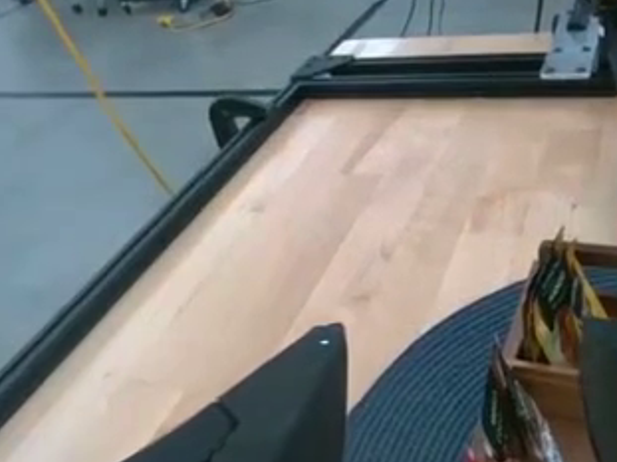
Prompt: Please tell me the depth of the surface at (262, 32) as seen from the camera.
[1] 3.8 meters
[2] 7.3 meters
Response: 1

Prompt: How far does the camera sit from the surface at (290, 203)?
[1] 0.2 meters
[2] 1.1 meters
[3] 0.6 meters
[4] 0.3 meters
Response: 3

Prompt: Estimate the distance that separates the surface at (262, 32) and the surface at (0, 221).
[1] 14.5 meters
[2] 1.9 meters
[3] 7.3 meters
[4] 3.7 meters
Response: 2

